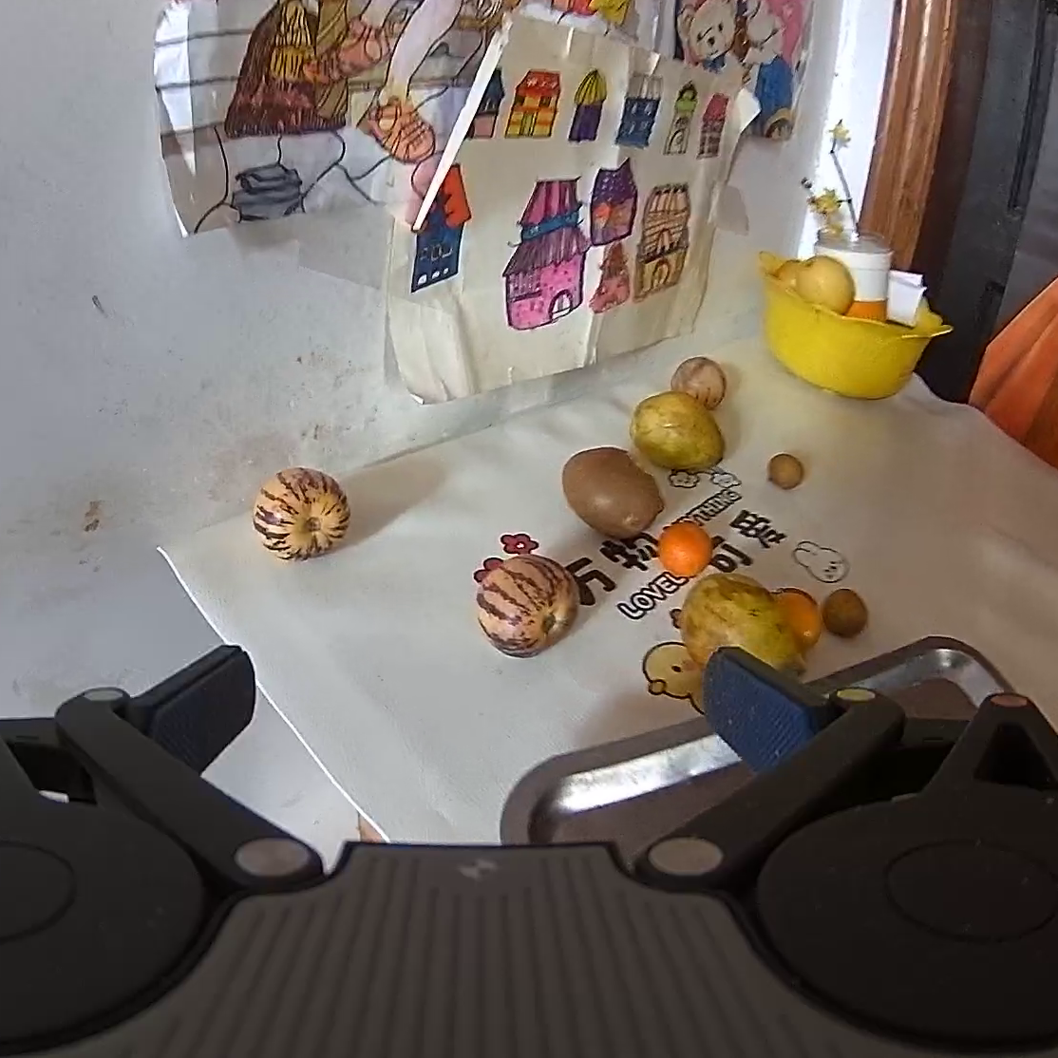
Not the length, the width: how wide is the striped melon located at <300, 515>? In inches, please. 2.1 in
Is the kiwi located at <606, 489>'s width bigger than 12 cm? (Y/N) N
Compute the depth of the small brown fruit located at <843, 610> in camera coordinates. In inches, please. 14.5 in
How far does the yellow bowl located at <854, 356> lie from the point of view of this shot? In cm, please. 60.2 cm
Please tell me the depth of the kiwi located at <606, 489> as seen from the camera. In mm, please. 413 mm
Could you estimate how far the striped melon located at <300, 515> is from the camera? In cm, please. 36.6 cm
